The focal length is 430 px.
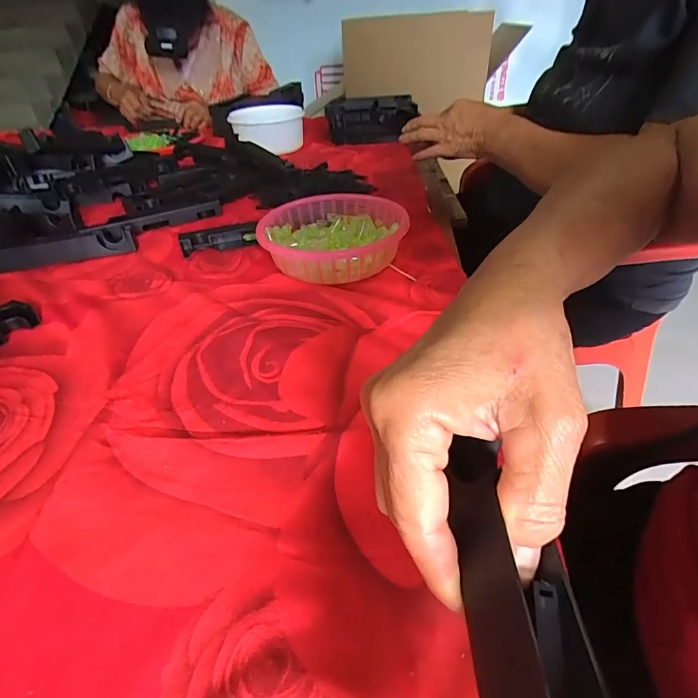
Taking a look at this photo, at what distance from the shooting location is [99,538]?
0.821ft

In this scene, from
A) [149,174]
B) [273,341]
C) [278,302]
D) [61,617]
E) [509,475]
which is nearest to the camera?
[509,475]

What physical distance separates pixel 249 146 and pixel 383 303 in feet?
1.62

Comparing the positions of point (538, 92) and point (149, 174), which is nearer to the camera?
point (538, 92)

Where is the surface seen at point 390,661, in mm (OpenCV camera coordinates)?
(19, 142, 196)

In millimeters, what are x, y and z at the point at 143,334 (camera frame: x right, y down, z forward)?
(-195, -13, 408)

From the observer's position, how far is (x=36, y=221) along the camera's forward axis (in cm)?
59.0

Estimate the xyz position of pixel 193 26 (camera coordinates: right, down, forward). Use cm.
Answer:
(-37.9, -78.7, 105.2)

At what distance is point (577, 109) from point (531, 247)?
0.46 m

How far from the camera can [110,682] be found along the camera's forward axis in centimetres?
19.8

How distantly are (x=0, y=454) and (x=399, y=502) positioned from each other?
307mm

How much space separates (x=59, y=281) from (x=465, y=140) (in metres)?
0.56

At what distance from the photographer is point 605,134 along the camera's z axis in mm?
455

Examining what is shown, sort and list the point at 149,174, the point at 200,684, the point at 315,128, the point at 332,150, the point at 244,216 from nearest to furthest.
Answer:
the point at 200,684, the point at 244,216, the point at 149,174, the point at 332,150, the point at 315,128

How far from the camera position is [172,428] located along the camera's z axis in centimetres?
31.9

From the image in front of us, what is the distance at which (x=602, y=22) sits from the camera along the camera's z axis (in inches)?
19.97

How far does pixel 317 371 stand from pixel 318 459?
0.300 feet

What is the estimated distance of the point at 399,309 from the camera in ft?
1.37

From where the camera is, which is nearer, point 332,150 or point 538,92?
point 538,92

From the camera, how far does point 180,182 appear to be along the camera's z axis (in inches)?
30.10

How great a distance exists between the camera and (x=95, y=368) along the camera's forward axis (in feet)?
1.22

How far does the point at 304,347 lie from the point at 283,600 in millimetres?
210

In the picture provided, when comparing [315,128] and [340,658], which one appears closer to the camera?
[340,658]
